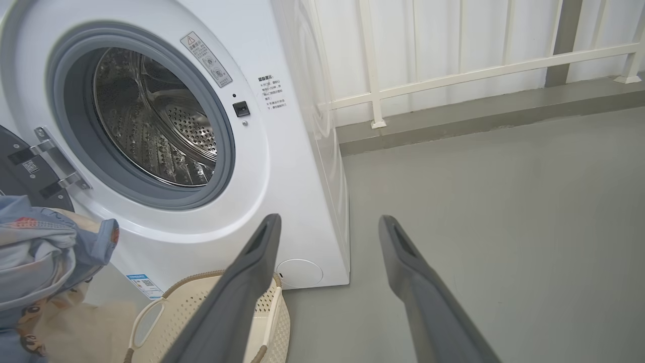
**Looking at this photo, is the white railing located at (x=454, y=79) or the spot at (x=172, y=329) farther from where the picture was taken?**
The white railing located at (x=454, y=79).

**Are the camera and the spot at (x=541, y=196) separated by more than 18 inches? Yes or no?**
Yes.

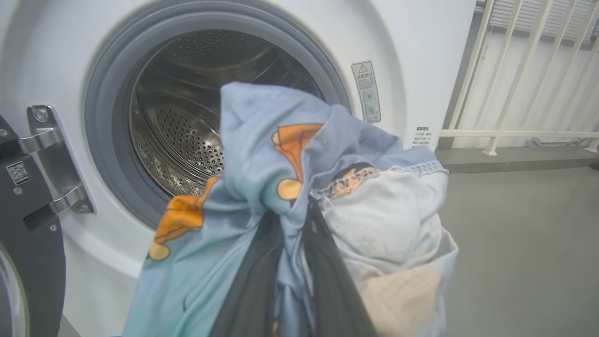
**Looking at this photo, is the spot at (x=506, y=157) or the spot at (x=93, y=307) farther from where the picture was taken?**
The spot at (x=506, y=157).

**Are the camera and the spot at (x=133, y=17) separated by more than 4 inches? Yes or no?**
Yes.

